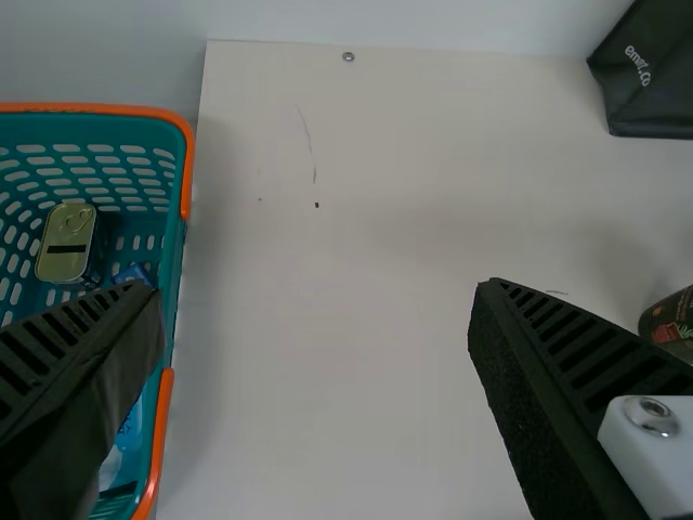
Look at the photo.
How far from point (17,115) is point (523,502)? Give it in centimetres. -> Approximately 56.8 cm.
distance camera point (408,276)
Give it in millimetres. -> Approximately 409 mm.
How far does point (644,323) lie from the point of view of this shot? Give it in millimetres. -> Approximately 404 mm.
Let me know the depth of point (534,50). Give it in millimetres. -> Approximately 532 mm.
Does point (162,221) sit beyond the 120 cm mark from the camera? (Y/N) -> N.
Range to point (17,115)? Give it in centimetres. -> Approximately 39.5 cm.
